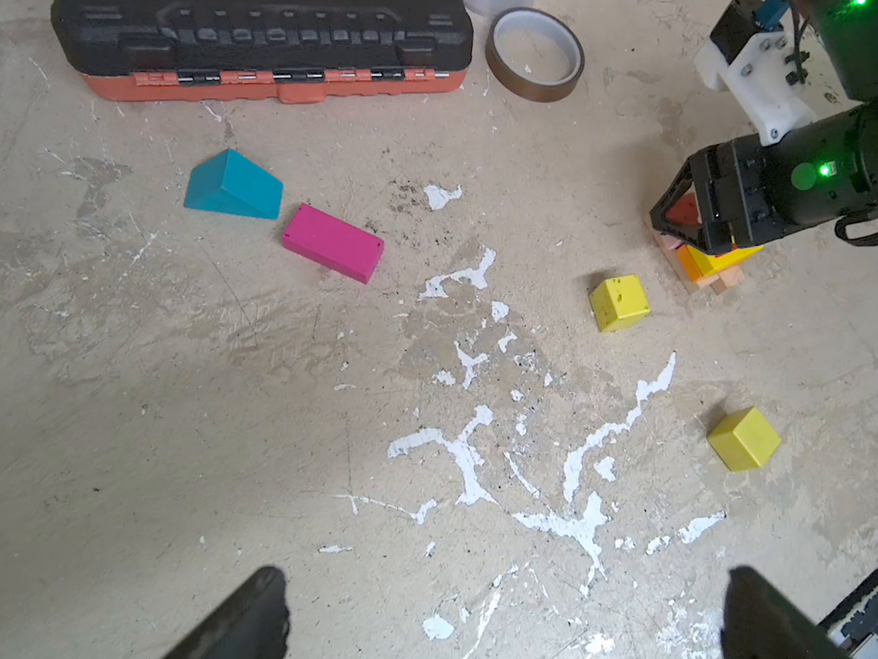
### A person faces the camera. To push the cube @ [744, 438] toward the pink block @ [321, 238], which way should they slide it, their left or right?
right

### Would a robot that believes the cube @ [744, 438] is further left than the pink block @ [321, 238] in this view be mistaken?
yes

